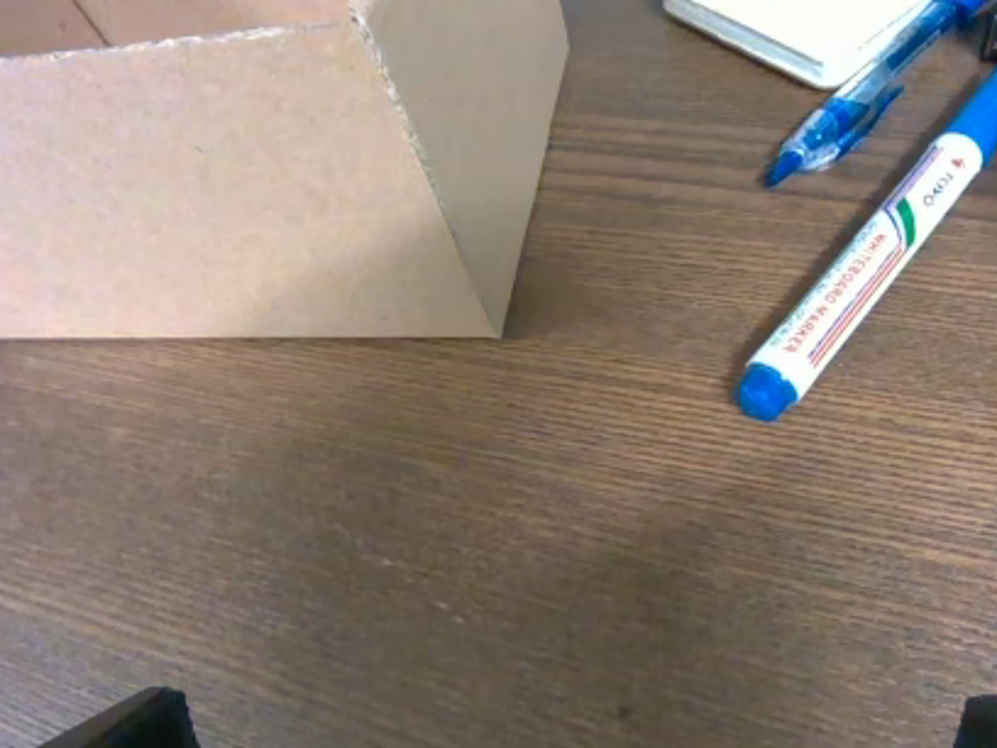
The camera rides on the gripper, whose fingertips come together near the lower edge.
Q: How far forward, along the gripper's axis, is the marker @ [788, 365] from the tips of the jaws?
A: 0.113 m
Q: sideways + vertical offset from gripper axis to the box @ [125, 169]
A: left: 0.108 m, up: 0.051 m
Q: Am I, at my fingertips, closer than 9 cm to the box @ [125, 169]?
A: no
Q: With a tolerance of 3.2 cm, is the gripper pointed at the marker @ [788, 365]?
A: no
